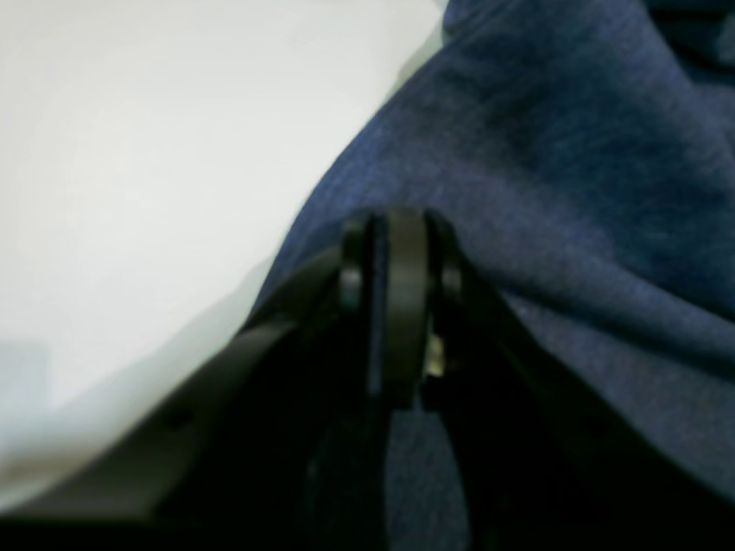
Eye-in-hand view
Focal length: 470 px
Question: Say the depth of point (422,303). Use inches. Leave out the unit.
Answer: 3.8

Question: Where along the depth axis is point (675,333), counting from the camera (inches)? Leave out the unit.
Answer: 5.3

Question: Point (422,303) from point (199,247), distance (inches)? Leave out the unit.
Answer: 3.4

